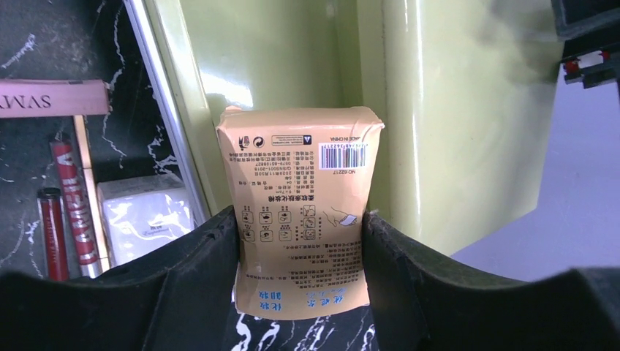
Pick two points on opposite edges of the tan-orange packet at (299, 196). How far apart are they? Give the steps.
Actual span ~ 9.1 cm
Endpoints: (299, 319), (300, 108)
Span in the image = sqrt((300 - 299)**2 + (319 - 108)**2) = 211 px
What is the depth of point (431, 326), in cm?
6.4
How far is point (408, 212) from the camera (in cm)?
17.9
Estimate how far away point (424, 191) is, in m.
0.179
